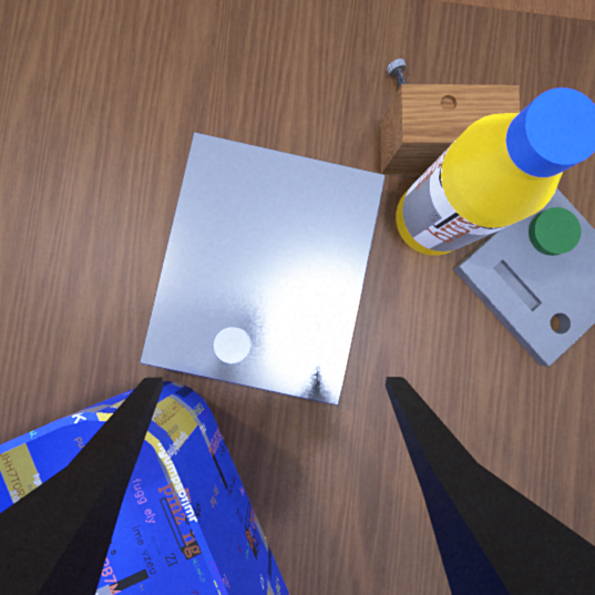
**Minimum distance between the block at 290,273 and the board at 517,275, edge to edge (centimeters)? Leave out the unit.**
6.3

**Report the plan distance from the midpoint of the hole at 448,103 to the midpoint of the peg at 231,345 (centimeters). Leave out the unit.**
18.8

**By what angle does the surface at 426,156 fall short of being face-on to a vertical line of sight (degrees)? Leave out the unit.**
90

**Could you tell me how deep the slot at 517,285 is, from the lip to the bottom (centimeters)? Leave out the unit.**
0.4

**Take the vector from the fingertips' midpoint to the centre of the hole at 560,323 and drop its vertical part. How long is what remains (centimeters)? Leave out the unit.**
19.1

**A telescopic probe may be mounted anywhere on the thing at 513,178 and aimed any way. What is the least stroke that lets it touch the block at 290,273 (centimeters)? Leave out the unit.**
1.7

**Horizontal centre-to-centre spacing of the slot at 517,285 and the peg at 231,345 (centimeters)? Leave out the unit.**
18.9

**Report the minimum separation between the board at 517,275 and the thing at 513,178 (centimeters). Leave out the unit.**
0.9

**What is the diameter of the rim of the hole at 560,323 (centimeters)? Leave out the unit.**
1.4

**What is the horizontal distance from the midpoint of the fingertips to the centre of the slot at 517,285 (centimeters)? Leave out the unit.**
16.8

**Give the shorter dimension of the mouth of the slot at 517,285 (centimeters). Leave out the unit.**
0.9

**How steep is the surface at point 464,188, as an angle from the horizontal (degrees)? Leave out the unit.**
64

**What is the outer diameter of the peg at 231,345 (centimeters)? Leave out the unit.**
2.0

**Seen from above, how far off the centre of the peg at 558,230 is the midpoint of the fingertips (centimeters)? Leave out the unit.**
20.3

